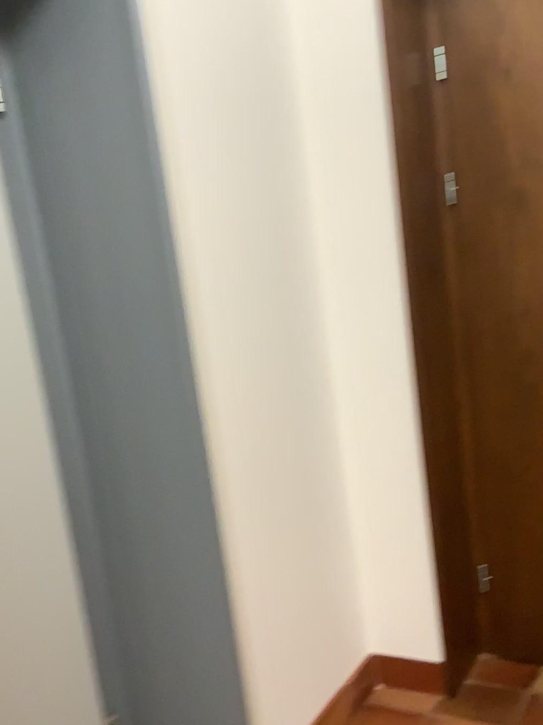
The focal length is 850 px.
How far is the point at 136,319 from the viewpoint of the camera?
2.02 meters

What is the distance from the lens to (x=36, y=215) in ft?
6.76

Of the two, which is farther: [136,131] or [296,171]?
[296,171]

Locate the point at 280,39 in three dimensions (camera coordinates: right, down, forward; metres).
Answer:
(0.02, -0.87, 2.34)

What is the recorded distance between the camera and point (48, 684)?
2.03 metres

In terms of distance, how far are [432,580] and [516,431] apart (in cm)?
52

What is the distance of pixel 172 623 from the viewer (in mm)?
2181

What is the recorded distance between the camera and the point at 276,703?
2.23 m

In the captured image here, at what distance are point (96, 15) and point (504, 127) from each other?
1192 mm

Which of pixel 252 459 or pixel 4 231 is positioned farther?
pixel 252 459

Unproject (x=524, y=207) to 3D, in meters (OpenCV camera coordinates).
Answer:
(0.72, -0.44, 2.48)

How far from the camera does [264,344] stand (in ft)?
7.23

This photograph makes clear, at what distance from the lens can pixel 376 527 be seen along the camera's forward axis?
263 centimetres

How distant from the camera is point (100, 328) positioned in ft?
6.81

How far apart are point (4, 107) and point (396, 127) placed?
1031mm

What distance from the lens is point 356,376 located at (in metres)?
2.57

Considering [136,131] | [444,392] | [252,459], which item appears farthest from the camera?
[444,392]

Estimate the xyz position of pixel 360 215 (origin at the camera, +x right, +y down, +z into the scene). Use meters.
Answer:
(0.25, -0.42, 2.46)

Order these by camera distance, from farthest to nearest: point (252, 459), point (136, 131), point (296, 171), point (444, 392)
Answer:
point (444, 392)
point (296, 171)
point (252, 459)
point (136, 131)

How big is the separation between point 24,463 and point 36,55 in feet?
3.13

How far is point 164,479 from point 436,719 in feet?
3.71

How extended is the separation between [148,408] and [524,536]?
1.33 metres

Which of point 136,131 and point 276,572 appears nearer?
point 136,131
